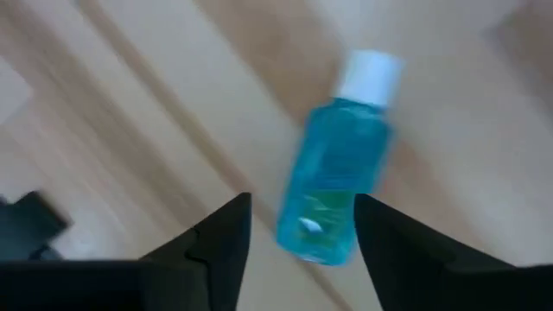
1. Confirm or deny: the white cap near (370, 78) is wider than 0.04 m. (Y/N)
N
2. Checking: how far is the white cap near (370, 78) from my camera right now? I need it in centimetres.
The camera is 11.8 cm from the white cap near (370, 78).
